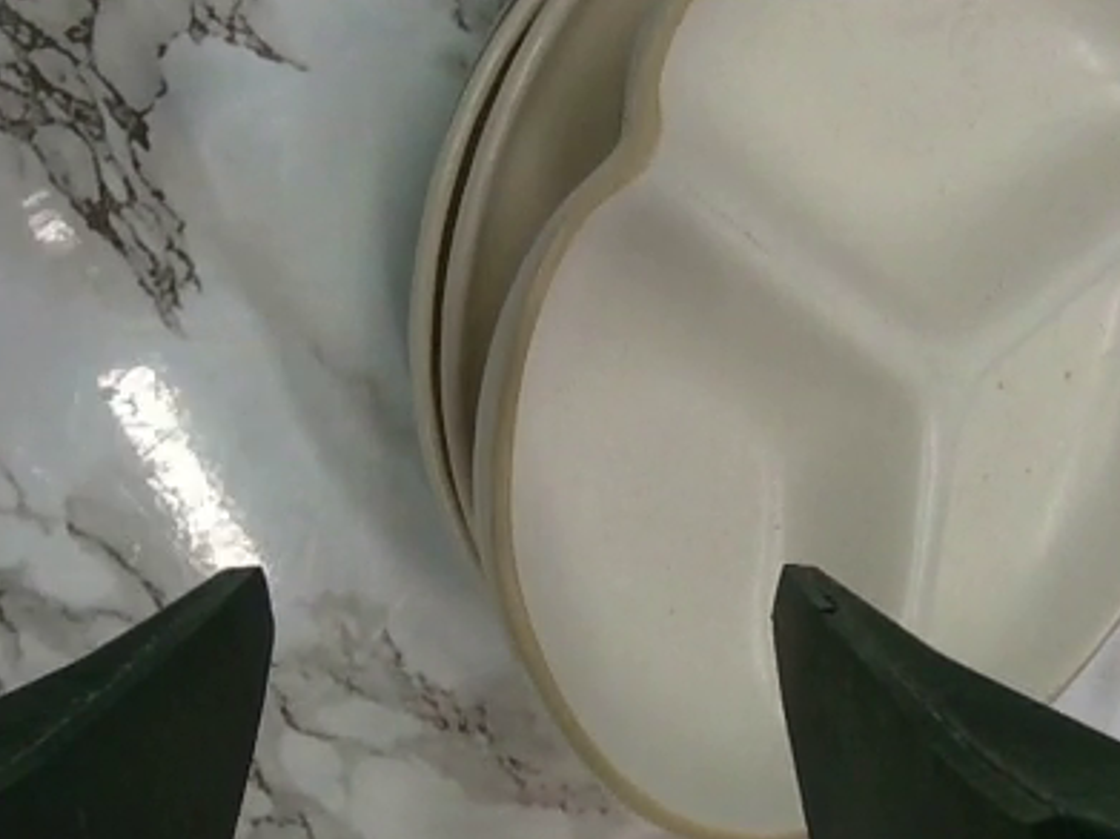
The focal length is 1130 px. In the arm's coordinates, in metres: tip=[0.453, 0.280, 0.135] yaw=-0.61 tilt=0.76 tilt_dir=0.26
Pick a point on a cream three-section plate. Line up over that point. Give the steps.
Cream three-section plate: pixel (929, 267)
Going straight down, the gripper lands at: (258, 399)
Offset right in the image ~ 0.125 m
Offset up in the image ~ 0.025 m
Image right, in the arm's axes = (cos(yaw), sin(yaw)) = (cos(-0.61), sin(-0.61)) = (0.820, -0.573)
Image up, in the arm's axes = (-sin(yaw), cos(yaw)) = (0.573, 0.820)
Move = offset right * image right + offset up * image up = 0.125 * (0.820, -0.573) + 0.025 * (0.573, 0.820) = (0.117, -0.051) m
Goal = tip + move = (0.453, 0.280) + (0.117, -0.051) = (0.570, 0.229) m
Length of the move = sqrt(0.117**2 + (-0.051)**2) = 0.128 m
Lined up before the move (within 0.02 m)? 0.128 >= 0.02, so no
